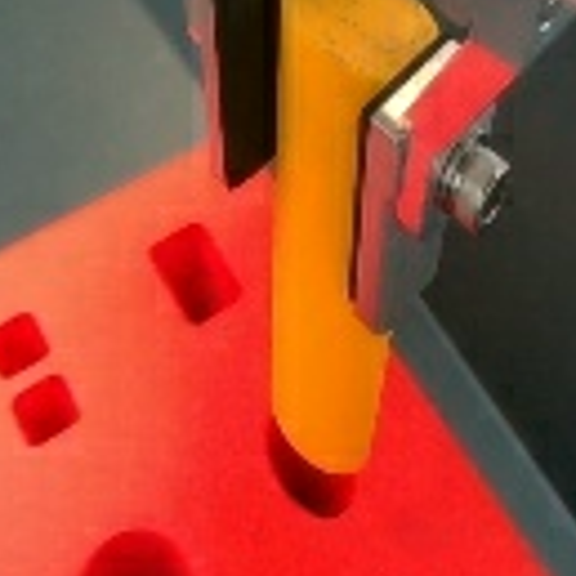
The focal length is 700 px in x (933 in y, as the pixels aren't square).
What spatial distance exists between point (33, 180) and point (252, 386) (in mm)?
172

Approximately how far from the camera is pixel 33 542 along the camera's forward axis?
0.22 meters

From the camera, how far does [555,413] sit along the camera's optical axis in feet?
0.98

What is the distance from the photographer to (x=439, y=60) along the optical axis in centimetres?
11.6

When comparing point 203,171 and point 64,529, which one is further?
point 203,171

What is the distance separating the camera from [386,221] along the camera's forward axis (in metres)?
0.12

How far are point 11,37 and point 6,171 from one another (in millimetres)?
83

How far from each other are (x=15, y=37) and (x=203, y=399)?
0.25 m

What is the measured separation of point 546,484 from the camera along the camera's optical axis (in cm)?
30.3

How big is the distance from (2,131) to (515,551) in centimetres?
29.9

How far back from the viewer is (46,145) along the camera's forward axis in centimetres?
37.2

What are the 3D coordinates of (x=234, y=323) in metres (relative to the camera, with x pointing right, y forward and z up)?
(-0.021, 0.267, -0.011)

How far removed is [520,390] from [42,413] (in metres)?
0.20

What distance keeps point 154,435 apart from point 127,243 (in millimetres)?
68

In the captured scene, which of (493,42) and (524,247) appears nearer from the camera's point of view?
(493,42)

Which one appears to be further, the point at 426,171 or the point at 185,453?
the point at 185,453

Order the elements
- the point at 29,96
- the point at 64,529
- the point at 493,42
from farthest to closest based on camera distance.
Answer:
the point at 29,96 > the point at 64,529 > the point at 493,42

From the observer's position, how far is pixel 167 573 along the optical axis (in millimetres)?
239

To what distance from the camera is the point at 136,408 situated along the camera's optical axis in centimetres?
24.5

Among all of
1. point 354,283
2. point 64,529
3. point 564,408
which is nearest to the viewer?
point 354,283

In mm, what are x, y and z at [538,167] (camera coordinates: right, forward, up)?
(103, 289, 37)

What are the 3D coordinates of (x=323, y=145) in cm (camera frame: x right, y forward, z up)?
(0.7, 13.5, 2.0)

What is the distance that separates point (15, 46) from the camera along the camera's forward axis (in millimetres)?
408
